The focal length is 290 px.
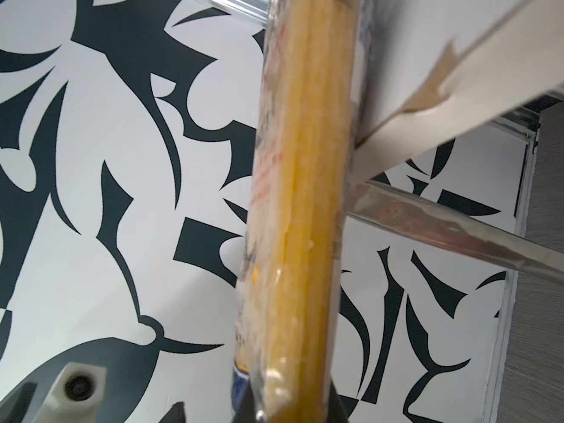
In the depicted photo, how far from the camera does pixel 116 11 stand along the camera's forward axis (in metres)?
0.426

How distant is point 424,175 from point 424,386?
307 mm

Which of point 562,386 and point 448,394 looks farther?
point 448,394

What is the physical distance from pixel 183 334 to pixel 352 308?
240mm

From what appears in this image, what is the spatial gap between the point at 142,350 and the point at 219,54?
39.9 centimetres

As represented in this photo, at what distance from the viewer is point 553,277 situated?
9.30 inches

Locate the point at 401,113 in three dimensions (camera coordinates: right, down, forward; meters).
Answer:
(0.026, -0.020, 0.063)

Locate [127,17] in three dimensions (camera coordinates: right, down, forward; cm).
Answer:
(-21.8, -25.6, 42.7)

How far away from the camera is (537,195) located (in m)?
0.387

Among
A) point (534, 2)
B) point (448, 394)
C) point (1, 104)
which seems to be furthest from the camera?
point (448, 394)

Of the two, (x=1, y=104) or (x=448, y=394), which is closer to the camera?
(x=1, y=104)

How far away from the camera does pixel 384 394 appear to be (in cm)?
41.5

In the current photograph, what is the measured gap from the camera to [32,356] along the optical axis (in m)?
0.359

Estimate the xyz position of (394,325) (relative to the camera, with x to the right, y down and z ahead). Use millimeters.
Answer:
(172, 164, 428)

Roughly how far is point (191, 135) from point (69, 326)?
0.275 m

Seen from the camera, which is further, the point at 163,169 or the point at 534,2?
the point at 163,169

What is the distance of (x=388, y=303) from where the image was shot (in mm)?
430

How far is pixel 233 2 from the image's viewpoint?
0.439 meters

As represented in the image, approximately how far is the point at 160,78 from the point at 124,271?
0.254 m

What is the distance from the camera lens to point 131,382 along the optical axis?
37.0 cm

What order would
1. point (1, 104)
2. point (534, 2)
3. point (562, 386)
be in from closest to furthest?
point (534, 2)
point (562, 386)
point (1, 104)

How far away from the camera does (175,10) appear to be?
0.437 metres

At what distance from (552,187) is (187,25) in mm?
551
